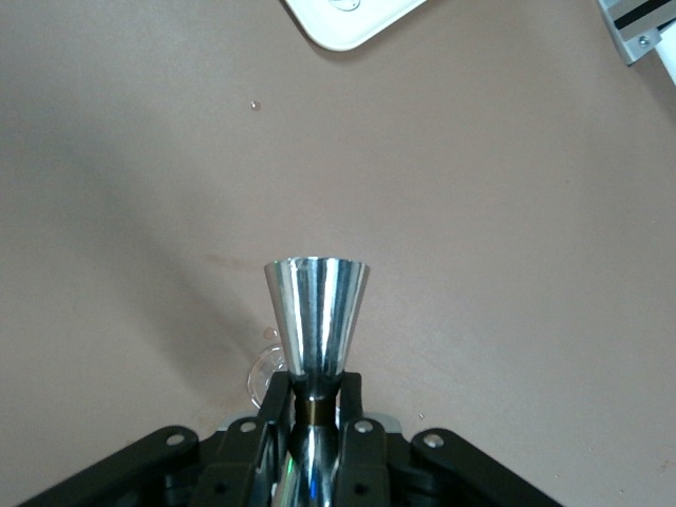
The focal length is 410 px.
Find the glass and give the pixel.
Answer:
(257,373)

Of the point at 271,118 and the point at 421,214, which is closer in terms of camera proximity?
the point at 271,118

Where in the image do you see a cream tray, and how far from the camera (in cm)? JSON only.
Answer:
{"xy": [349, 16], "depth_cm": 35.5}

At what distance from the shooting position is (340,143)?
0.364m

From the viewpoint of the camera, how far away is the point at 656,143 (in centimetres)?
42.1

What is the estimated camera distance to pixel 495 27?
1.253 ft

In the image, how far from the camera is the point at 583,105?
403 mm

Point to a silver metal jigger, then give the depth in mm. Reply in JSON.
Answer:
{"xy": [316, 306], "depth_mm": 137}

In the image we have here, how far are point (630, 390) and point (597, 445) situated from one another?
0.226 ft

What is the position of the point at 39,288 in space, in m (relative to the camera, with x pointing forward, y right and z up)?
(0.328, -0.244, -0.025)

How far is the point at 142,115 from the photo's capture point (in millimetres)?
333

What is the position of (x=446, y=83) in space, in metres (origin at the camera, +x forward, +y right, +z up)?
(0.377, 0.097, 0.161)

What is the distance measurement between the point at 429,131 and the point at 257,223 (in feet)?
0.586

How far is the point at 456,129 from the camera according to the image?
0.382m

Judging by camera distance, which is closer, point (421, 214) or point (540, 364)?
point (421, 214)

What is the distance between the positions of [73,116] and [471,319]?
0.389 m

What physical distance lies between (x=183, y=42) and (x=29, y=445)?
1.165 feet

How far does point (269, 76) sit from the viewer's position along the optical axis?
349mm

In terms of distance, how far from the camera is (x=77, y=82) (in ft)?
1.060
